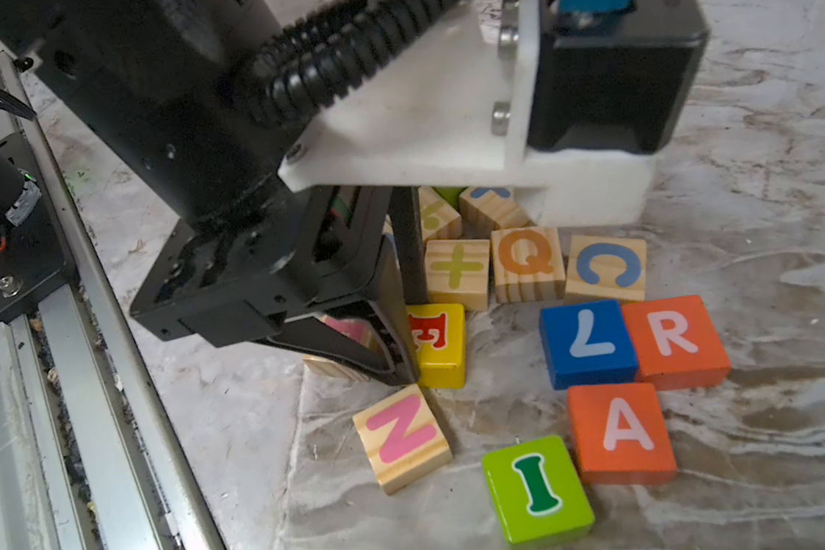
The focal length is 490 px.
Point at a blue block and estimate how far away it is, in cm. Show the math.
Position in the image: (588, 349)
Edges: (544, 350), (631, 339)
Size in the image = √((631 − 544)² + (350 − 339)²) = 88 px
Real size ≈ 3.2 cm
Depth = focal length × real size ÷ size in the image = 490 × 3.2 ÷ 88 = 17.8 cm
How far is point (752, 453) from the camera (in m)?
0.17
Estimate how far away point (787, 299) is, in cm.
19.7
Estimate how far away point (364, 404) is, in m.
0.22
